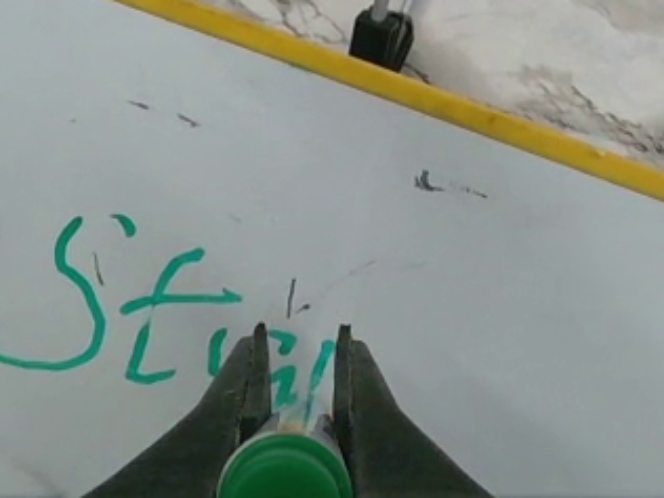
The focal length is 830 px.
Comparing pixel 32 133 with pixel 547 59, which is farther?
pixel 547 59

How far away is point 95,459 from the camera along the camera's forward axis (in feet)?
0.67

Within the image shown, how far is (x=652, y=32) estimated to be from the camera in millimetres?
315

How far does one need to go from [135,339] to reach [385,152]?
0.243ft

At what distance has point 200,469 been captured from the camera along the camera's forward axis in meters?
0.09

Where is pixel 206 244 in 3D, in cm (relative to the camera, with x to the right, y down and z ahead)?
(-2.9, -0.1, 19.1)

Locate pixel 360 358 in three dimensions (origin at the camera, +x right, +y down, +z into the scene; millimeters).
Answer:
(5, 18, 133)

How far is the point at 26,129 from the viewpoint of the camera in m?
0.19

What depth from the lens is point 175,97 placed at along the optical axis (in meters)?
0.18

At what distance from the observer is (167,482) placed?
0.280 feet

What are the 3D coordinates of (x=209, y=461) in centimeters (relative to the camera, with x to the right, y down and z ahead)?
(-1.4, 2.4, 9.2)

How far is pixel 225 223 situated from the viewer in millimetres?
190

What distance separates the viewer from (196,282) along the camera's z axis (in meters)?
0.19

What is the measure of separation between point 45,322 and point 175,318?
0.03 meters

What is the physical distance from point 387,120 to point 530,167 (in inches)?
1.29

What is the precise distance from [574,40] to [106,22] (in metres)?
0.20

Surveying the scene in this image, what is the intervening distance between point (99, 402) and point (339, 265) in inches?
2.67

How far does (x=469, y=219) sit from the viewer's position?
0.604 ft

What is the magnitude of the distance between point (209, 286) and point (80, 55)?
0.06m
